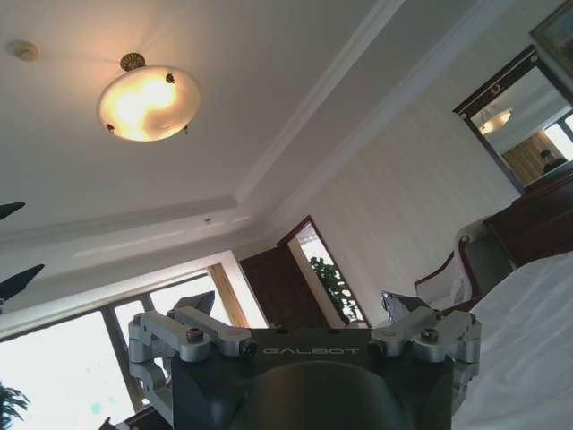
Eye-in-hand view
So how far away from us is pixel (536, 84) in this picture?
(1) 283 cm
(2) 431 cm
=> (1) 283 cm
So how far away from us is pixel (192, 265) in this picture?
(1) 919 cm
(2) 1703 cm
(3) 496 cm
(4) 3158 cm
=> (3) 496 cm
So how far away from us is pixel (389, 45) in this picture?
(1) 196 cm
(2) 440 cm
(3) 294 cm
(4) 131 cm
=> (3) 294 cm
So how far away from us is pixel (425, 250) in this picture?
(1) 259 cm
(2) 564 cm
(3) 382 cm
=> (3) 382 cm
So how far away from us is pixel (198, 173) in this picture?
(1) 1032 cm
(2) 209 cm
(3) 356 cm
(4) 606 cm
=> (3) 356 cm
